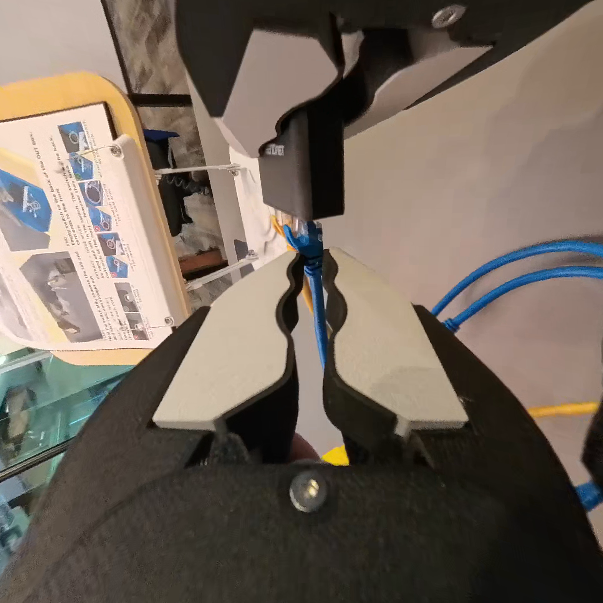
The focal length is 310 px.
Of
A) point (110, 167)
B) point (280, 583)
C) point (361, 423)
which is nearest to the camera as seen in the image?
point (280, 583)

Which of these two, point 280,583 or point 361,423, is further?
point 361,423

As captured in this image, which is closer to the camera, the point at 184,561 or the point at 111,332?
the point at 184,561

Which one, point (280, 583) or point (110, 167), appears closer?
point (280, 583)

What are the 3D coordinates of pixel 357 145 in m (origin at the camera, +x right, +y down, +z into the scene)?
(0.052, -0.144, 0.271)

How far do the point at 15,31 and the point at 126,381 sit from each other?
16.153 feet

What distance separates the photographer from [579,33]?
135 mm

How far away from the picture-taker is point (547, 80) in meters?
0.151

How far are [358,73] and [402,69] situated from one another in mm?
27

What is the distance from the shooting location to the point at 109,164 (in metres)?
0.316

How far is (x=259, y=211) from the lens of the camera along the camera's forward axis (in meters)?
0.452

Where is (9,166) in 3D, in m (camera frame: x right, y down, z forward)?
(-0.324, -0.151, 0.343)

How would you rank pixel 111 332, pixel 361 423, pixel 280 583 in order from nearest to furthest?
pixel 280 583, pixel 361 423, pixel 111 332

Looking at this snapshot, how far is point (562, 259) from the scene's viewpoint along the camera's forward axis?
177mm

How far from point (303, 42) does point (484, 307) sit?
0.226 m

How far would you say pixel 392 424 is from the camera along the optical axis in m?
0.064

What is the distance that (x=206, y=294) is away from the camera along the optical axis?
3895mm

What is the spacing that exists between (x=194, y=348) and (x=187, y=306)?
0.328 meters

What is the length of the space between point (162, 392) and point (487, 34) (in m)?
0.114

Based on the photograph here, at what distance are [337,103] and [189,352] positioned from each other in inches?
3.63

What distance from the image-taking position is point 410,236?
0.261m

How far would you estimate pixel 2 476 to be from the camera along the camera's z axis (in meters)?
1.491

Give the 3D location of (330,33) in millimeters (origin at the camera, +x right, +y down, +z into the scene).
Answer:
(6, -56, 60)
